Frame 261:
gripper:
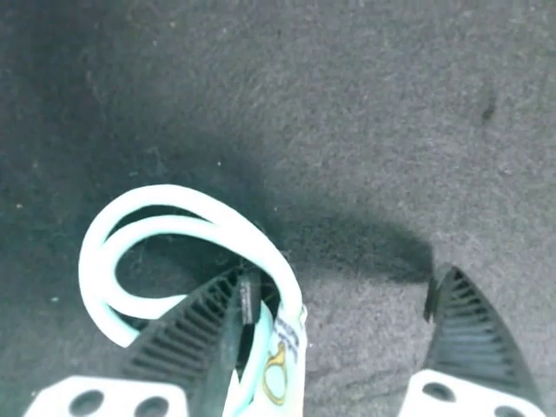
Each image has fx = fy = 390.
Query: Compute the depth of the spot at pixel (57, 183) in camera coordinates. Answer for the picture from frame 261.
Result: roughly 12.3 centimetres
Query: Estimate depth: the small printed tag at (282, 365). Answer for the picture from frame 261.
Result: roughly 11.5 centimetres
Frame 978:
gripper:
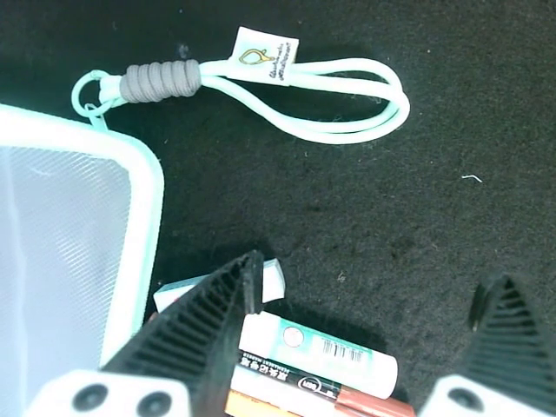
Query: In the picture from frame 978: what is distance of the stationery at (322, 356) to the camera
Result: roughly 18.8 centimetres
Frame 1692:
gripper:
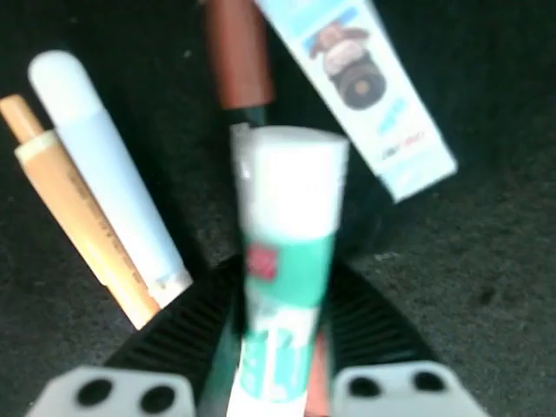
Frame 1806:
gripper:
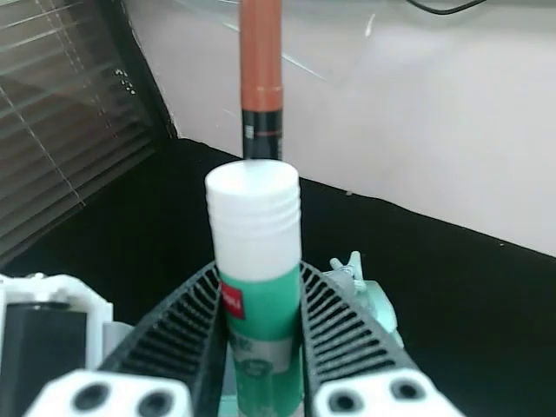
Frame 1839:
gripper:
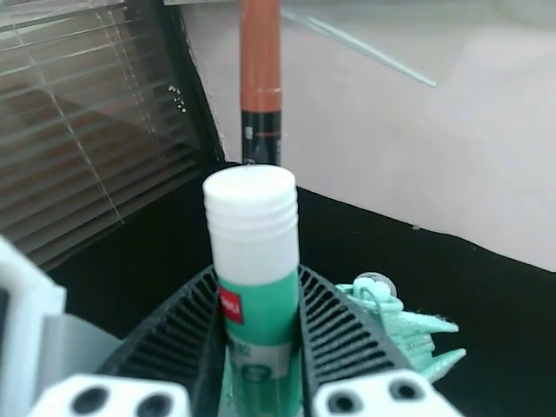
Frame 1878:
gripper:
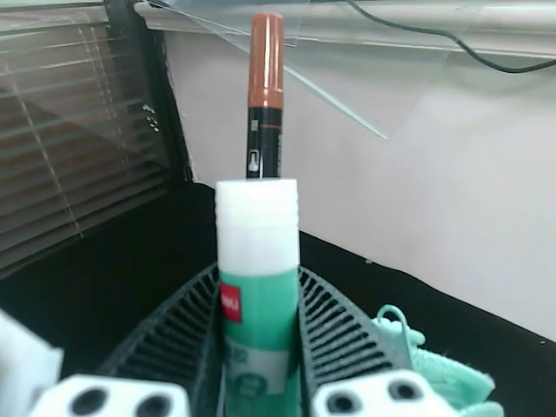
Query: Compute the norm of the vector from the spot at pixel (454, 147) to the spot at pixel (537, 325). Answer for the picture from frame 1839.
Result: roughly 20.7 centimetres
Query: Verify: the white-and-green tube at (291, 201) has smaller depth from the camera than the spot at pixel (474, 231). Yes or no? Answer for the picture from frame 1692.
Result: yes
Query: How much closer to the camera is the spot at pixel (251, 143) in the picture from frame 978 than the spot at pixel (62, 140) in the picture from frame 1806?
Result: 52.8 centimetres
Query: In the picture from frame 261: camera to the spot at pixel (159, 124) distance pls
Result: roughly 12.0 centimetres
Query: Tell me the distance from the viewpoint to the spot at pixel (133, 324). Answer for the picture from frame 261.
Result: roughly 13.9 centimetres
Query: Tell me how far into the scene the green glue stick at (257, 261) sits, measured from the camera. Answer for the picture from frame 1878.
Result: roughly 9.9 centimetres
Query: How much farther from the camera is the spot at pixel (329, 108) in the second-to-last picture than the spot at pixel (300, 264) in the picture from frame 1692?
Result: 45.8 centimetres
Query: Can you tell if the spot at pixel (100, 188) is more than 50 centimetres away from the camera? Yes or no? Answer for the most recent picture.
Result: yes
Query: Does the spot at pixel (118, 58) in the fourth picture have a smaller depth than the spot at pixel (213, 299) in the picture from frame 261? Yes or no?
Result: no
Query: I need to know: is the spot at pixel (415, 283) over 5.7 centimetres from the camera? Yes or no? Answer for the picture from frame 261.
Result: yes
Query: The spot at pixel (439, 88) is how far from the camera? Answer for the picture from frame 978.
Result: roughly 19.0 centimetres
